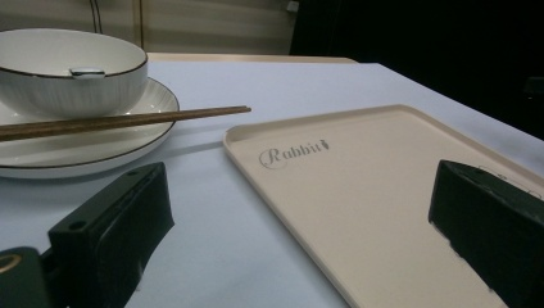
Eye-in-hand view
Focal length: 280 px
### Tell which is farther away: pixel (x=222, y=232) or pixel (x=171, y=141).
pixel (x=171, y=141)

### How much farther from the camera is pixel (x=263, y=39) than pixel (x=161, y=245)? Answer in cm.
164.8 cm

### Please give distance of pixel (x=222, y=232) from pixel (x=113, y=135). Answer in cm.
14.2 cm

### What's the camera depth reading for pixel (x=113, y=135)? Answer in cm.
25.4 cm

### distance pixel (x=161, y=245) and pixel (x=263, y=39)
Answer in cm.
184.0 cm

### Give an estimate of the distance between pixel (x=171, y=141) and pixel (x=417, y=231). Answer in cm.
24.6 cm

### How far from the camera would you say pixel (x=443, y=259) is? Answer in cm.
22.7 cm

